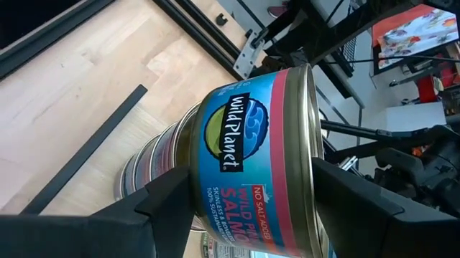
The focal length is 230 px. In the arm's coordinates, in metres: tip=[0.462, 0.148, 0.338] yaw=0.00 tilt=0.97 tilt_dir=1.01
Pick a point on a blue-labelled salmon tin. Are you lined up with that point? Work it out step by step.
Blue-labelled salmon tin: at (244, 150)
Spot straight below the gripper: (253, 172)
Gap right in the picture ≈ -0.018 m
Gap up in the picture ≈ 0.003 m
Picture right, in the arm's axes = (cos(yaw), sin(yaw)) = (cos(0.00), sin(0.00)) = (1.000, 0.000)
Picture up, in the arm's axes = (-sin(yaw), cos(yaw)) = (0.000, 1.000)
Move = gap right * picture right + gap up * picture up = -0.018 * (1.000, 0.000) + 0.003 * (0.000, 1.000) = (-0.018, 0.003) m
New position = tip + move = (0.462, 0.148) + (-0.018, 0.003) = (0.444, 0.151) m
Length of the move = sqrt((-0.018)^2 + 0.003^2) = 0.018 m
Lined up (within 0.02 m)? 0.018 < 0.02, so yes
